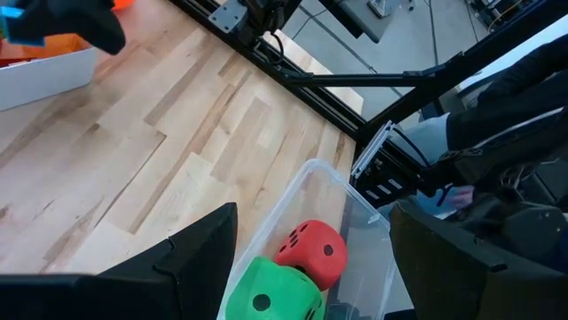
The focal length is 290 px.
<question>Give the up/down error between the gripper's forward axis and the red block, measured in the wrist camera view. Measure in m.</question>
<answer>0.205 down</answer>
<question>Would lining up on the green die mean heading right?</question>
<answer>No.</answer>
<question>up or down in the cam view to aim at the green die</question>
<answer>down</answer>
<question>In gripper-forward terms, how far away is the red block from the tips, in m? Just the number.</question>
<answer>0.247</answer>
